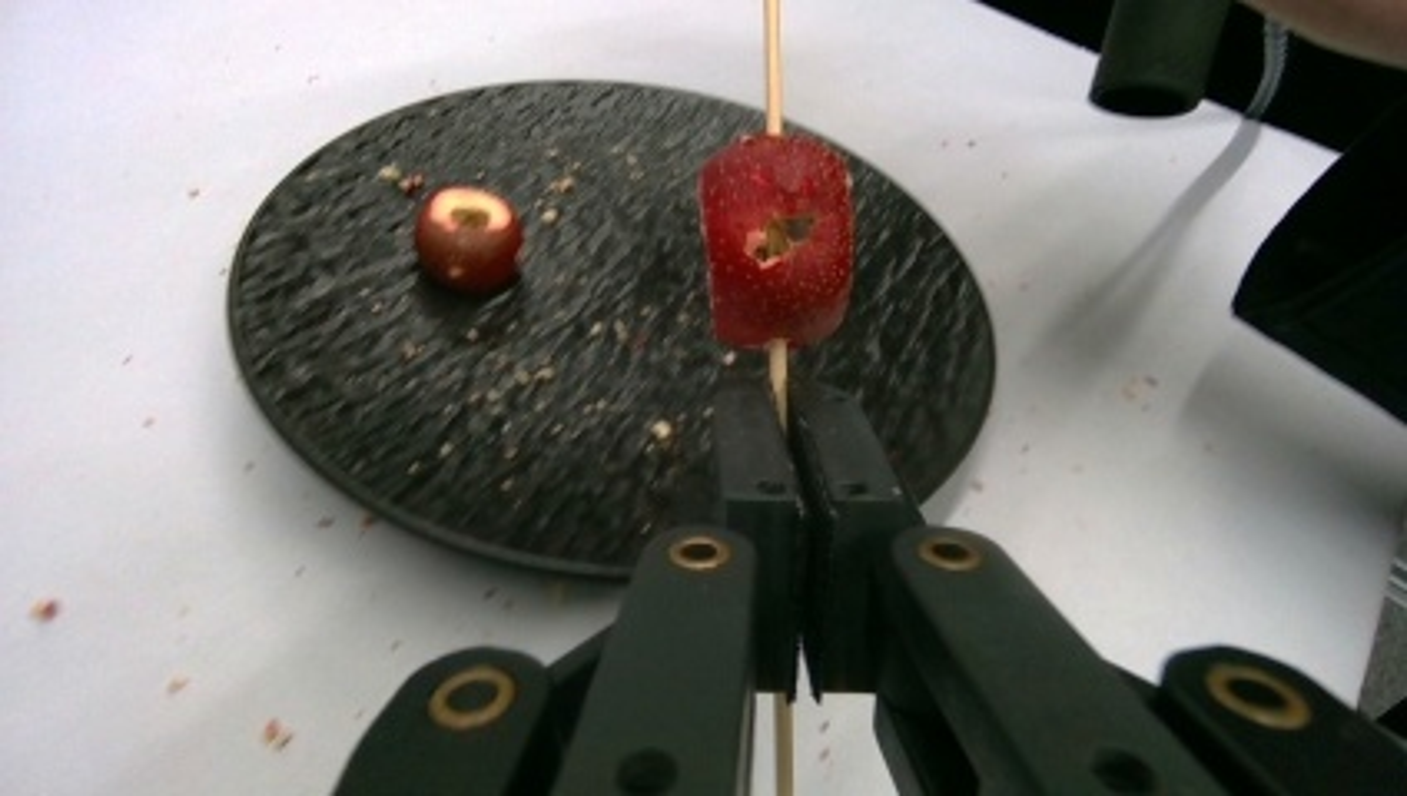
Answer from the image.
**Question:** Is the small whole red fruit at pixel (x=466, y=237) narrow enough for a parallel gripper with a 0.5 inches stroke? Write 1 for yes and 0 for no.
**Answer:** 0

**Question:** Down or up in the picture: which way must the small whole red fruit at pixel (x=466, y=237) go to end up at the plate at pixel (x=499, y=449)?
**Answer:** Down

